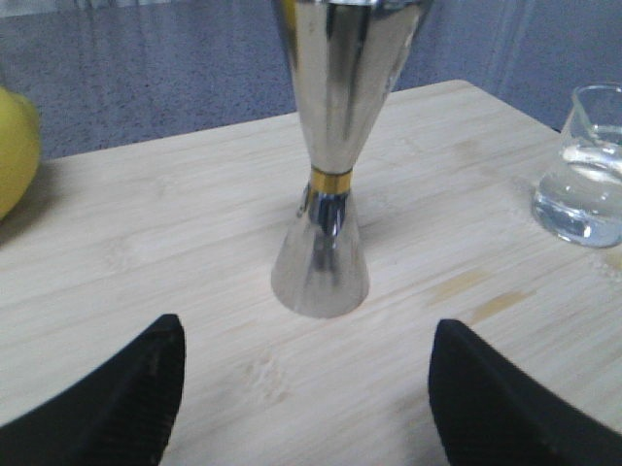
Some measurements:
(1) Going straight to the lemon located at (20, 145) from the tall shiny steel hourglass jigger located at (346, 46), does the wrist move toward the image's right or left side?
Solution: left
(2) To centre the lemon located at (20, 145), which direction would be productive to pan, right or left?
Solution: left
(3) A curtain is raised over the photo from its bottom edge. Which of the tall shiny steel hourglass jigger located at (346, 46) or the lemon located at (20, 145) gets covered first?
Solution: the lemon
